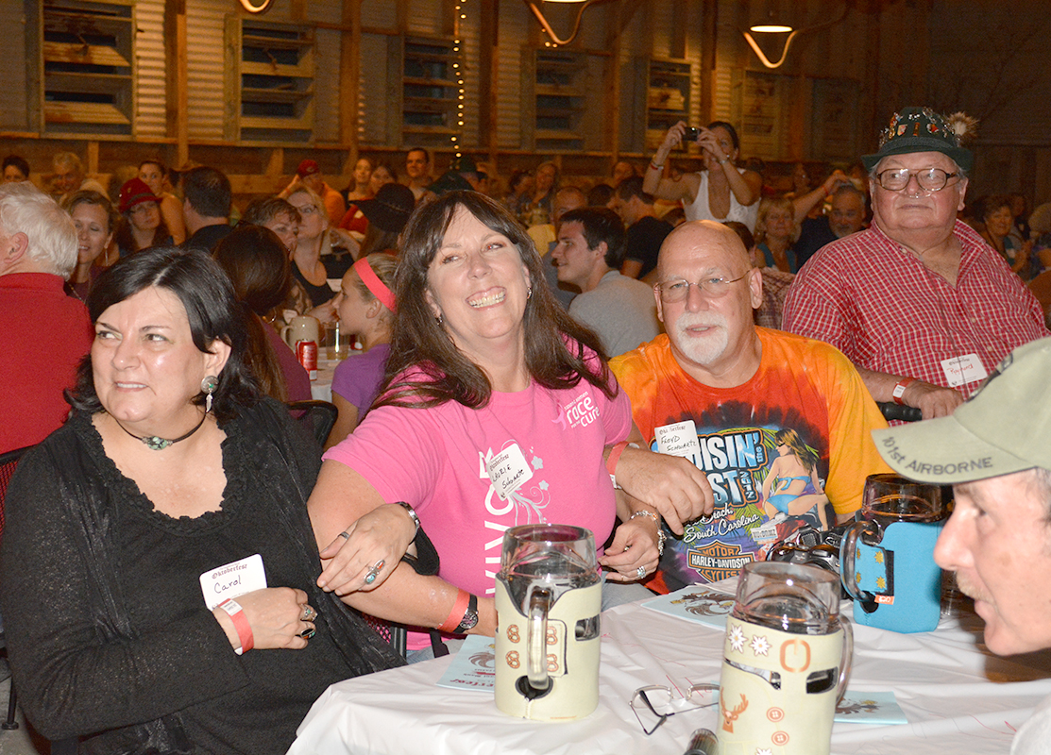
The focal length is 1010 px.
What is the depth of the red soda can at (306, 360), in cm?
468.0
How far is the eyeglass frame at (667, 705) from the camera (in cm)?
136.4
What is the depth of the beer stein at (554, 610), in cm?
128.9
